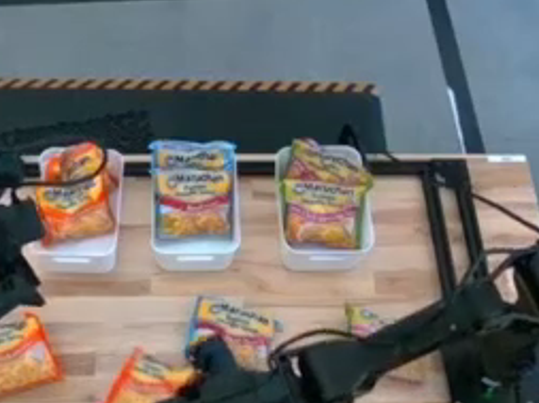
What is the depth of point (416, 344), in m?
0.695
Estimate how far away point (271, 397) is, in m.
0.730
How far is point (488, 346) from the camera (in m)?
0.896
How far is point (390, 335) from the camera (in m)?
0.714
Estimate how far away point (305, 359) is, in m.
0.762
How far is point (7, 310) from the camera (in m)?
0.788
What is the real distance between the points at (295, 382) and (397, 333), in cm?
12.2
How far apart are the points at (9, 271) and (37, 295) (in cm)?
8.5
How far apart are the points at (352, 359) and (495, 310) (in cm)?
15.3
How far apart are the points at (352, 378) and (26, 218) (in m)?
0.415
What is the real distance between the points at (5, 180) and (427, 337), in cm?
48.1
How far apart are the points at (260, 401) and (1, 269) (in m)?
0.349
